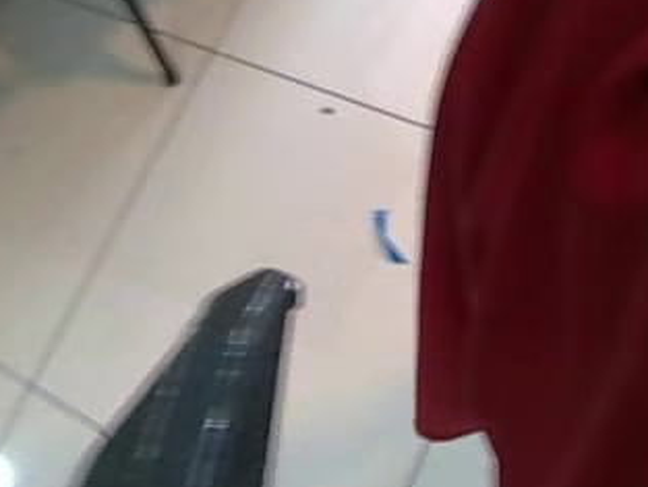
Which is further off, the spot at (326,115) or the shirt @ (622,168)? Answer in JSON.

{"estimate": "spot at (326,115)"}

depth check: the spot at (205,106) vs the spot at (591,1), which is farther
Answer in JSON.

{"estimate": "spot at (205,106)"}

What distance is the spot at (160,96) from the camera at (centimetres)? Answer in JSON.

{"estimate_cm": 114.8}

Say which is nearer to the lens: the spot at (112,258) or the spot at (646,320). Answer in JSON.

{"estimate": "spot at (646,320)"}

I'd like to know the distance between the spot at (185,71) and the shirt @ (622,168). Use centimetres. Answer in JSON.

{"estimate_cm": 111.0}

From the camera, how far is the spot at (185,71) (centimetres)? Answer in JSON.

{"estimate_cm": 114.7}

